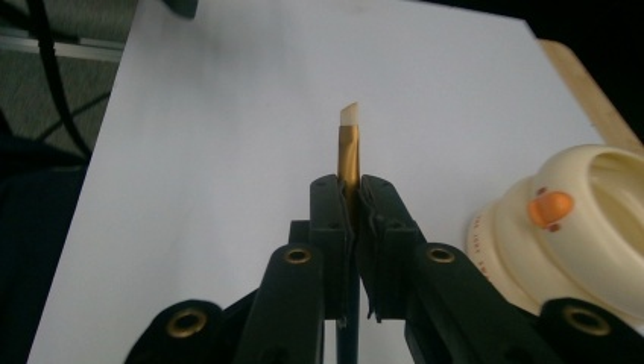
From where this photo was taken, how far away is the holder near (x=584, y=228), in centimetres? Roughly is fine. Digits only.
16
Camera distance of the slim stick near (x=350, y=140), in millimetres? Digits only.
108
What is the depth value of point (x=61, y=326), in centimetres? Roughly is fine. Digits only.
17
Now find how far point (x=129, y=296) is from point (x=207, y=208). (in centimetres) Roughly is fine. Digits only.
7
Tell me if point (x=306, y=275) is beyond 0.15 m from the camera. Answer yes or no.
no
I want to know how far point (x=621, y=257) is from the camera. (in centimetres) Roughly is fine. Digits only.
16
